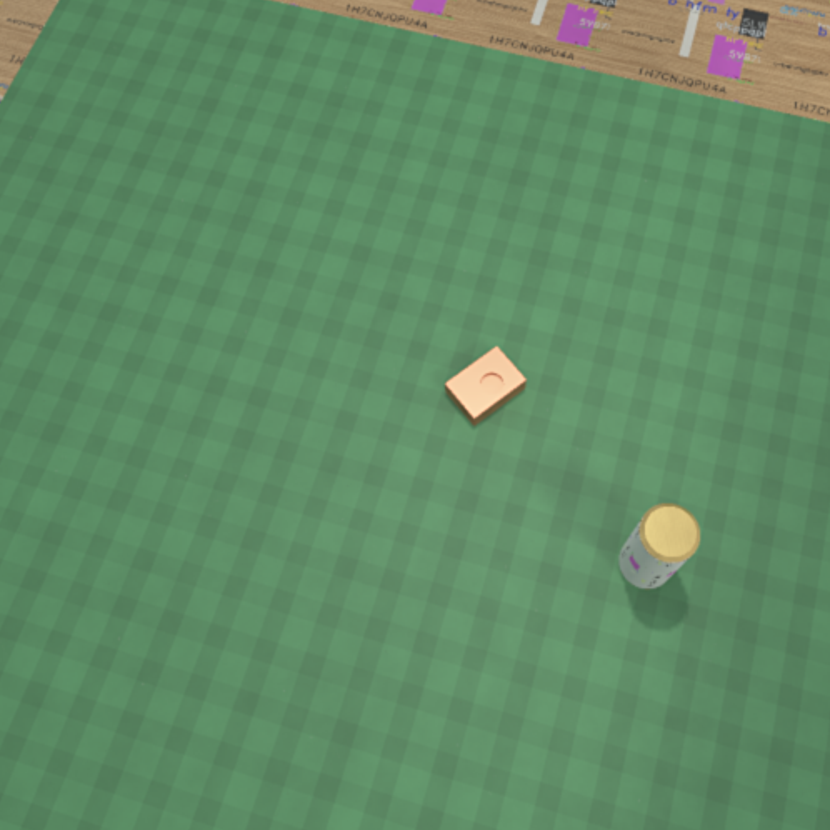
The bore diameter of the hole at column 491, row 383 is 2.5 centimetres.
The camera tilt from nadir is 21°.
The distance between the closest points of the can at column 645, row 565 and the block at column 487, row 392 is 19.3 centimetres.
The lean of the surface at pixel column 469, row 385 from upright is 90°.
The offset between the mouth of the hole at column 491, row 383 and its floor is 0.5 centimetres.
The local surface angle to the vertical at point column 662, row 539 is 90°.
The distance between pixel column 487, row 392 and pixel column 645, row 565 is 25.3 centimetres.
